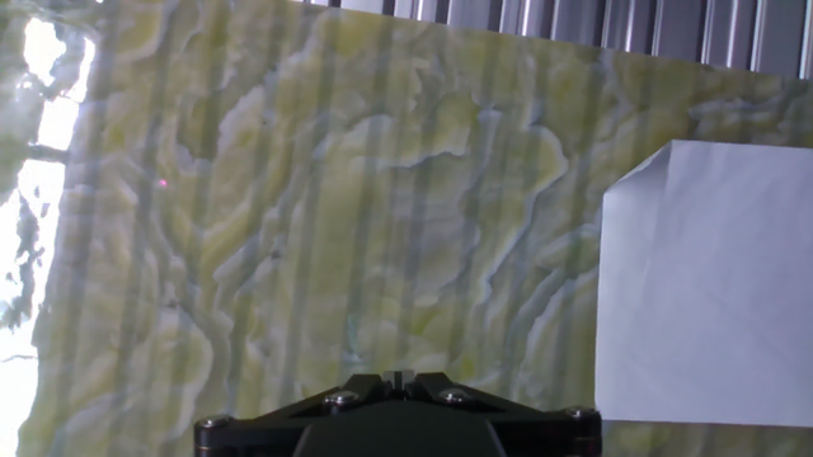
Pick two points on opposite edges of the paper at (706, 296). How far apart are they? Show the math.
True span: about 21.1 cm
Edge pixels: (703, 422), (711, 142)
Span in pixels = sqrt((711 - 703)^2 + (422 - 142)^2) = 280 px
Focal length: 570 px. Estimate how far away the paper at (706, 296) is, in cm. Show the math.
Depth = focal length * true span / span in pixels = 570 * 21.1 / 280 = 43.0 cm
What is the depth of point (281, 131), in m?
0.423
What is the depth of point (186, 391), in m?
0.420
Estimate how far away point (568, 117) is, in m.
0.432
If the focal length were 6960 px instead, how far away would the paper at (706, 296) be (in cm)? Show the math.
Depth = focal length * true span / span in pixels = 6960 * 21.1 / 280 = 524.5 cm
